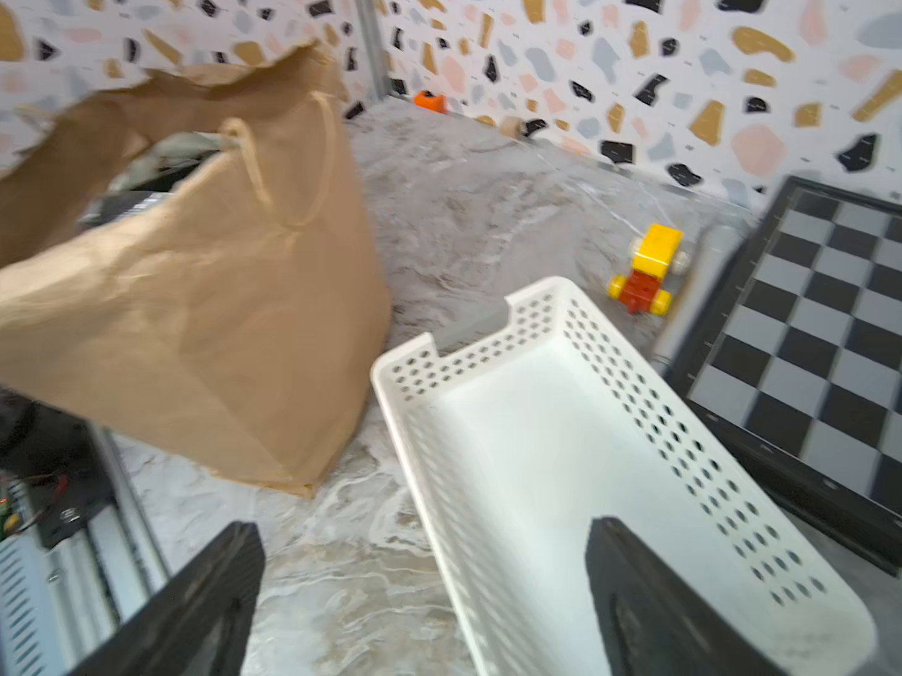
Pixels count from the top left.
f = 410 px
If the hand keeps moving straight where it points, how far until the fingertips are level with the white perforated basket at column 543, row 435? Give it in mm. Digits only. 235
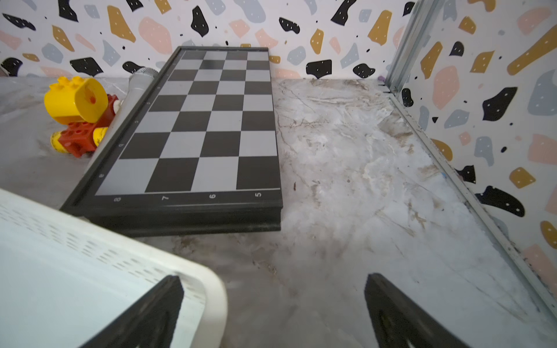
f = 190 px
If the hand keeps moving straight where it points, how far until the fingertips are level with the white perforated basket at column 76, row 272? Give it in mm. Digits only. 42
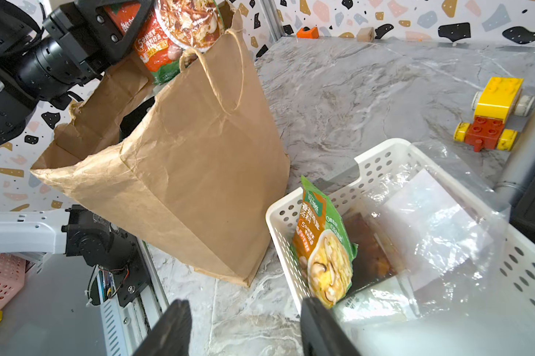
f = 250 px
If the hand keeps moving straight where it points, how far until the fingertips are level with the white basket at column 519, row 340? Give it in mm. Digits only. 80
